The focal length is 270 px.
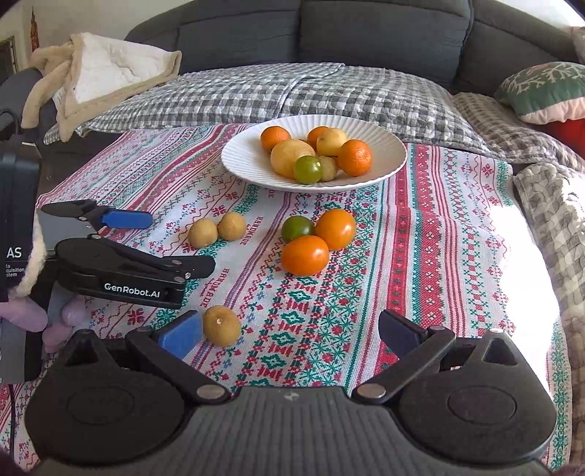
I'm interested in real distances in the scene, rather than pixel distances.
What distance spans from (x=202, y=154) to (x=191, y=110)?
0.605ft

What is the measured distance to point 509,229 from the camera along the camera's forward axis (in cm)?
21.9

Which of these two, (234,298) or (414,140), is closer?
(234,298)

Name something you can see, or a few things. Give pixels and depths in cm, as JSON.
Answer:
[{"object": "green tomato", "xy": [297, 227], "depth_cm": 22.2}, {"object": "beige blanket", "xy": [102, 69], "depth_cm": 83.5}, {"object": "white ribbed plate", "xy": [387, 146], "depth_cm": 29.6}]

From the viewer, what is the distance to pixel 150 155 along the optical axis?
410mm

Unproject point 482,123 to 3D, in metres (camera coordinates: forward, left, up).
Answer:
(0.407, -0.389, 0.252)

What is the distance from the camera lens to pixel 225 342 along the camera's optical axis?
0.16m

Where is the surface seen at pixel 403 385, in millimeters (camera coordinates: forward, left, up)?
(57, -28, -34)

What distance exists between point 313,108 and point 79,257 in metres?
0.41

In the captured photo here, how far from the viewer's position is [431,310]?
6.64 inches

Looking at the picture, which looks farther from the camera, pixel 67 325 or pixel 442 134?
pixel 442 134

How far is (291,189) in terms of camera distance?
22.4cm

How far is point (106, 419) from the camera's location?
0.04m

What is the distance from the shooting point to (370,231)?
0.778 ft

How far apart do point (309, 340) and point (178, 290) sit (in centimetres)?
8.6

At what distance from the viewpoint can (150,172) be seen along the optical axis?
1.186ft

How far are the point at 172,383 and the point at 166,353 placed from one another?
0.01 meters

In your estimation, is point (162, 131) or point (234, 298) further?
point (162, 131)
